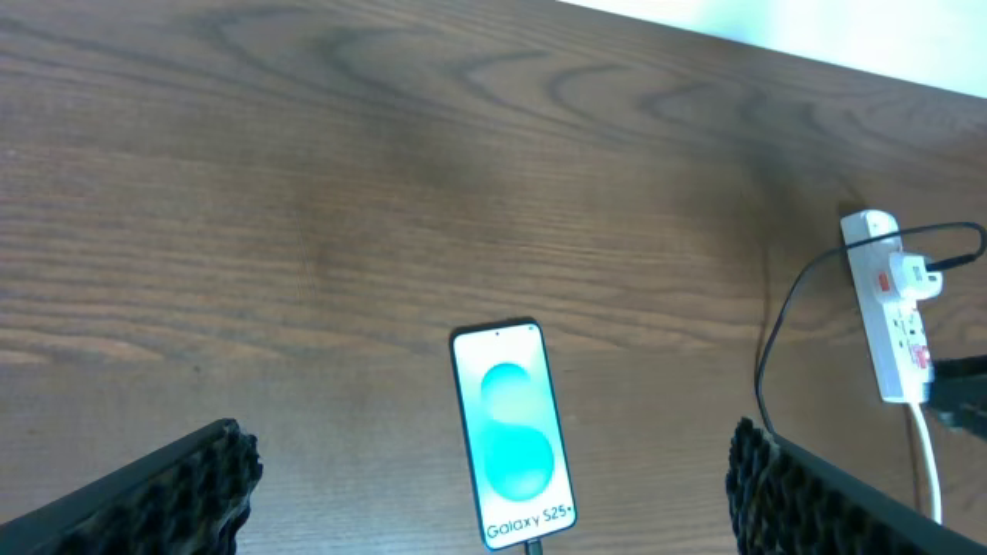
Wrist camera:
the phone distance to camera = 0.376 m.
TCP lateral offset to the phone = 0.012 m right.
